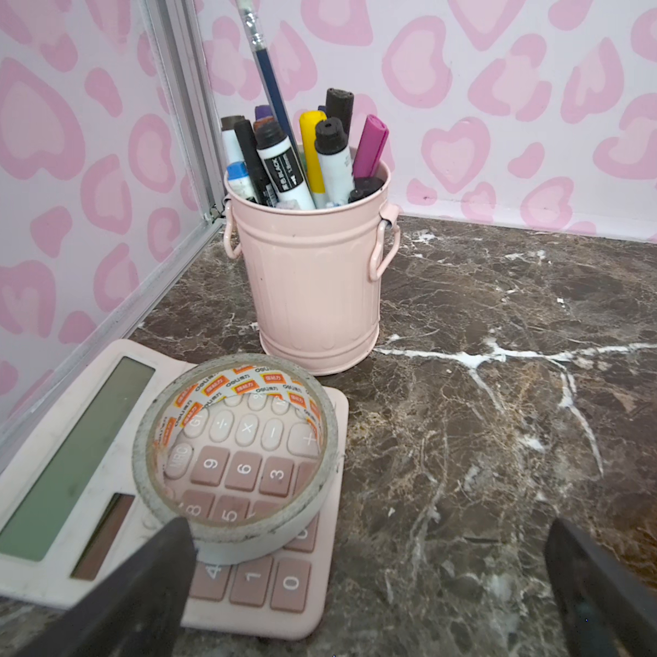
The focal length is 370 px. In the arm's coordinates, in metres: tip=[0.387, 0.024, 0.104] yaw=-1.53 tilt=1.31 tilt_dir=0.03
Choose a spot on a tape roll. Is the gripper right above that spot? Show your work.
Tape roll: at (239, 541)
Going straight down, the gripper lands at: (361, 629)
Error right in the image ≈ -0.048 m
Error up in the image ≈ 0.018 m
Image right, in the arm's axes = (cos(yaw), sin(yaw)) = (cos(-1.53), sin(-1.53)) = (0.041, -0.999)
Image up, in the arm's axes = (-sin(yaw), cos(yaw)) = (0.999, 0.041)
Move = error right × image right + error up × image up = -0.048 × (0.041, -0.999) + 0.018 × (0.999, 0.041) = (0.016, 0.049) m
New position = tip + move = (0.387, 0.024) + (0.016, 0.049) = (0.403, 0.073) m
Distance to move = √(0.016² + 0.049²) = 0.052 m
Lined up (within 0.02 m)? 0.052 ≥ 0.02, so no
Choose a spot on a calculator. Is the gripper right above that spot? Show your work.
Calculator: at (232, 466)
Going straight down, the gripper lands at: (361, 629)
Error right in the image ≈ -0.067 m
Error up in the image ≈ 0.058 m
Image right, in the arm's axes = (cos(yaw), sin(yaw)) = (cos(-1.53), sin(-1.53)) = (0.041, -0.999)
Image up, in the arm's axes = (-sin(yaw), cos(yaw)) = (0.999, 0.041)
Move = error right × image right + error up × image up = -0.067 × (0.041, -0.999) + 0.058 × (0.999, 0.041) = (0.055, 0.069) m
New position = tip + move = (0.387, 0.024) + (0.055, 0.069) = (0.442, 0.093) m
Distance to move = √(0.055² + 0.069²) = 0.088 m
Lined up (within 0.02 m)? 0.088 ≥ 0.02, so no
